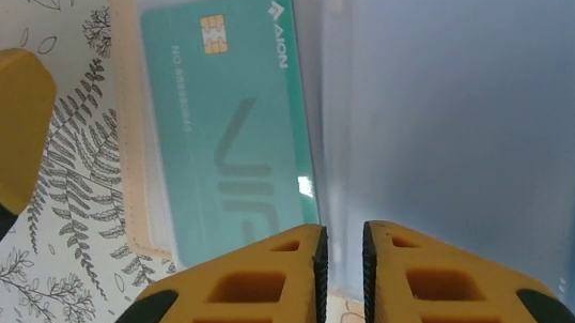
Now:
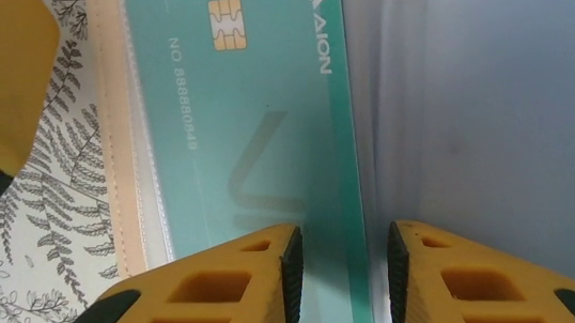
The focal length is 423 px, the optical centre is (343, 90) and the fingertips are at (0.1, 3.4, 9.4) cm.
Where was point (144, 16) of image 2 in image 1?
[154, 32]
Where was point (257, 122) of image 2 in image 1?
[235, 107]
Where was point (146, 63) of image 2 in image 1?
[155, 66]
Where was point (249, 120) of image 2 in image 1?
[229, 106]
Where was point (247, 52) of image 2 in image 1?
[228, 54]
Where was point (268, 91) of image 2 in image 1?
[243, 84]
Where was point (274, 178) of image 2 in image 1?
[248, 150]
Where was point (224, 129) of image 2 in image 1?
[212, 117]
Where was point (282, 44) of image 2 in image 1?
[252, 48]
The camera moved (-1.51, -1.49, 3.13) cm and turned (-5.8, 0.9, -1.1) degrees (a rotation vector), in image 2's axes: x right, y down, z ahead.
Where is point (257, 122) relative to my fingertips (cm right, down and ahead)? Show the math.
In image 1: (235, 107)
Lens distortion: small
Without the rotation = (235, 107) rotated by (5.8, -0.9, 1.1) degrees = (228, 62)
Disparity in y = 62 - 122 = -60 px
Pixels from centre = 62 - 90 = -28 px
Depth = (focal length * move down - pixels from centre * move ahead) / disparity = (423 * (-1.49) - (-28) * 3.13) / (-60) = (-630.27 - (-87.64)) / (-60) = -542.63 / (-60) = 9.0 cm
Right of the camera = (x - centre x) * depth / focal length = (257 - 343) * 9.0 / 423 = -1.8 cm
Down from the camera = (y - centre y) * depth / focal length = (122 - 90) * 9.0 / 423 = 0.7 cm
From the fingertips = (right, down, depth) - fingertips = (-1.8, 0.7, 9.0) - (0.1, 3.4, 9.4) = (-1.9, -2.7, -0.4) cm
Is that point where the fingertips would close? no
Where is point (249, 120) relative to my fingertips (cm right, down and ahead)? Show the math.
In image 1: (229, 106)
Lens distortion: small
Without the rotation = (229, 106) rotated by (5.8, -0.9, 1.1) degrees = (222, 61)
Disparity in y = 61 - 120 = -59 px
Pixels from centre = 61 - 90 = -29 px
Depth = (focal length * move down - pixels from centre * move ahead) / disparity = (423 * (-1.49) - (-29) * 3.13) / (-59) = (-630.27 - (-90.77)) / (-59) = -539.5 / (-59) = 9.1 cm
Right of the camera = (x - centre x) * depth / focal length = (249 - 343) * 9.1 / 423 = -2.0 cm
Down from the camera = (y - centre y) * depth / focal length = (120 - 90) * 9.1 / 423 = 0.6 cm
From the fingertips = (right, down, depth) - fingertips = (-2.0, 0.6, 9.1) - (0.1, 3.4, 9.4) = (-2.1, -2.8, -0.3) cm
Is that point where the fingertips would close? no
